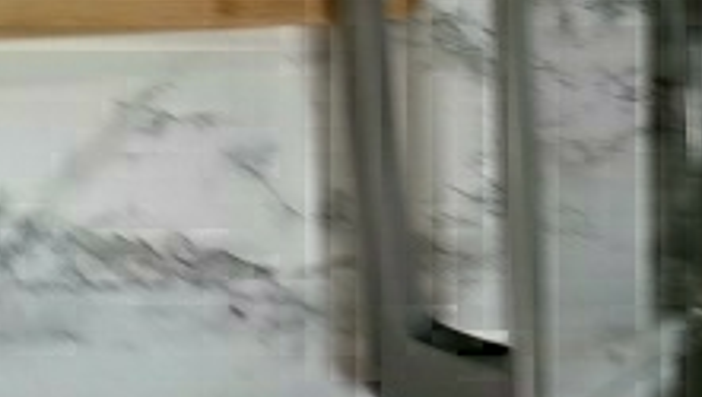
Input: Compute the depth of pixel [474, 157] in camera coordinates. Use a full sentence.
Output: From where the picture was taken, pixel [474, 157] is about 38.6 centimetres away.
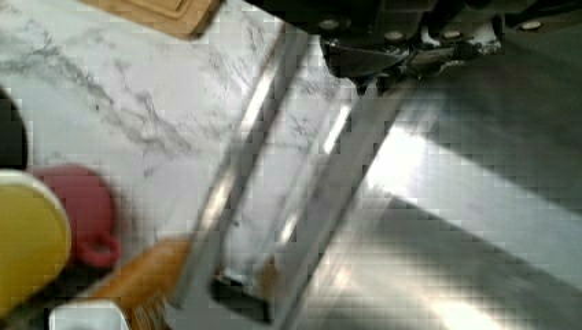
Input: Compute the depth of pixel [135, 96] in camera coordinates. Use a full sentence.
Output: From where the picture was taken, pixel [135, 96] is about 42.2 centimetres away.
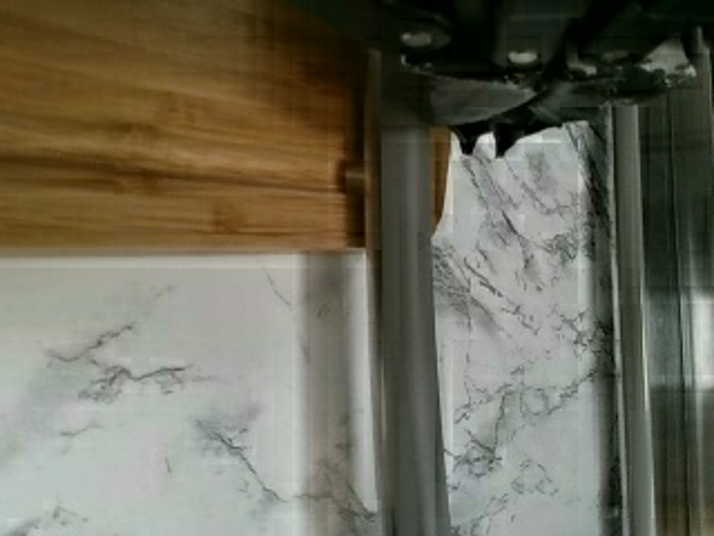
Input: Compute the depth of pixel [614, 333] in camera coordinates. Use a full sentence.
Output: From where the picture was taken, pixel [614, 333] is about 32.8 centimetres away.
